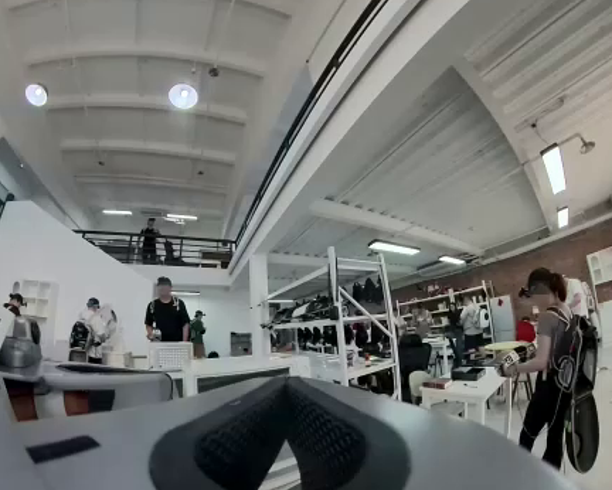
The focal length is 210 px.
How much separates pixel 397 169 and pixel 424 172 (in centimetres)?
33.4

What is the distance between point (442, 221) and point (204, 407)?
12.773 ft

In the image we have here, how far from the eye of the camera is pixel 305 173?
6.319 feet

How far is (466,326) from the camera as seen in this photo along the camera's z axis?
3839 millimetres

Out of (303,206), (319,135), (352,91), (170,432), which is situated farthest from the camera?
(303,206)

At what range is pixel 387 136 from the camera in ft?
5.806

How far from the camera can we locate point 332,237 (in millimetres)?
3553

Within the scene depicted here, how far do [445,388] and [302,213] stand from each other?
217.2 cm

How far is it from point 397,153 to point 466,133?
2.234 feet

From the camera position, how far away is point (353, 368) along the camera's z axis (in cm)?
147.4

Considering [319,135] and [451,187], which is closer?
[319,135]

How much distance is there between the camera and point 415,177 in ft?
7.460

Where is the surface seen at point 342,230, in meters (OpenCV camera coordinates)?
(0.556, -0.234, 3.313)

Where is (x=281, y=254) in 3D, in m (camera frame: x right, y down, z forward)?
(-0.457, 0.166, 3.950)

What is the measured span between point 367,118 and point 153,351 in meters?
2.490

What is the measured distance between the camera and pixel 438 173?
219.3 centimetres

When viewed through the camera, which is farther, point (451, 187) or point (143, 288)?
point (143, 288)

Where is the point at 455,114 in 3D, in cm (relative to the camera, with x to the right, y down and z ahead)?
(122.8, -110.2, 148.2)

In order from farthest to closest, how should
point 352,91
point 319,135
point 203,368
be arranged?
point 319,135 → point 352,91 → point 203,368

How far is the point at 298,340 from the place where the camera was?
3139 mm

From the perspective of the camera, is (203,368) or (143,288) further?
(143,288)

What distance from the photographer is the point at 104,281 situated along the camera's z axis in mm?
2698

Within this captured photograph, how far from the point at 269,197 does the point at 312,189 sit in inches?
28.15
